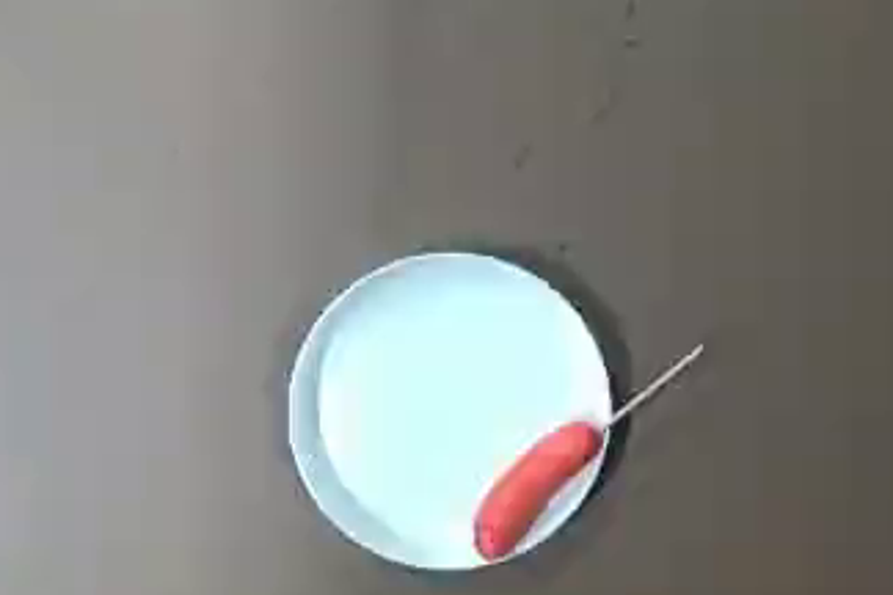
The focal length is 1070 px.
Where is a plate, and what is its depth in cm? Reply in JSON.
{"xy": [434, 370], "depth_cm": 61.7}
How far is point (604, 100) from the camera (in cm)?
59.6
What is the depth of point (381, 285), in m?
0.603
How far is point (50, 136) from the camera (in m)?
0.590
